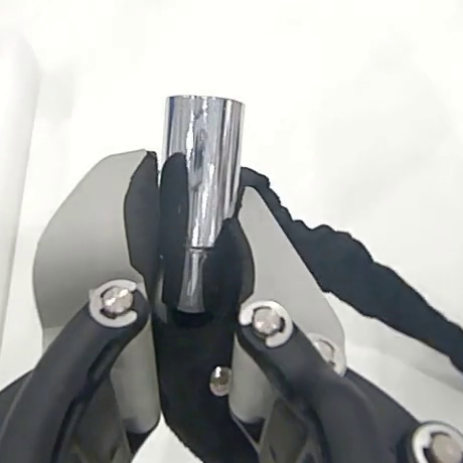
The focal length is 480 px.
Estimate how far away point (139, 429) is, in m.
0.095
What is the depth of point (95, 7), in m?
0.497
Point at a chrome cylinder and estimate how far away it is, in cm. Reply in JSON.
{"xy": [205, 128], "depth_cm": 11.8}
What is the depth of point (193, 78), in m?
0.416
